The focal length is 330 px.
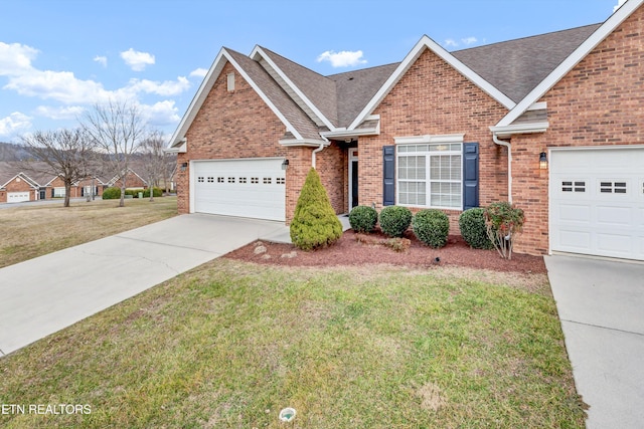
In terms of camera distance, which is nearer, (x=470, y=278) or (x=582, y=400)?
(x=582, y=400)

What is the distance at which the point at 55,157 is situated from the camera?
890 inches

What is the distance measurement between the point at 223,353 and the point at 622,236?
330 inches

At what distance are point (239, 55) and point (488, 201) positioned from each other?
10.8 metres

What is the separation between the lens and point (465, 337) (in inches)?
165

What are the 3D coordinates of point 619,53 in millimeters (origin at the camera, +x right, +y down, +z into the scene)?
(6258, -3388, 6934)

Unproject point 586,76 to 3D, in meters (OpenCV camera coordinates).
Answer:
(5.76, -3.00, 7.18)

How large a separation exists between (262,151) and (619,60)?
10.1m

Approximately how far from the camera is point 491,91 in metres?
8.81

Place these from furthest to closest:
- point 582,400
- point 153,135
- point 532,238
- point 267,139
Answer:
point 153,135 → point 267,139 → point 532,238 → point 582,400

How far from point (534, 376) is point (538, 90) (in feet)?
22.1

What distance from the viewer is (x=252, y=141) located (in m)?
12.7

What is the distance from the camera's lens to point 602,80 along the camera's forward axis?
7.07 meters

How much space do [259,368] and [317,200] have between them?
5271 millimetres

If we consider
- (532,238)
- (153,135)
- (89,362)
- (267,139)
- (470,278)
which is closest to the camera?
(89,362)

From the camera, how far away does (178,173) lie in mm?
15008

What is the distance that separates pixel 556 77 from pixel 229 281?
837cm

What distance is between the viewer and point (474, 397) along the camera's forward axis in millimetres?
3182

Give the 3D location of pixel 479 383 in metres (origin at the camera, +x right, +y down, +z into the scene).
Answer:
(1.61, 1.72, 3.36)

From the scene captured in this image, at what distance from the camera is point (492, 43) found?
12.6 meters

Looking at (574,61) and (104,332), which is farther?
(574,61)

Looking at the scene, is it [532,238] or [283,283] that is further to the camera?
[532,238]

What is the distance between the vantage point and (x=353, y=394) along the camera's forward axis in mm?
3312
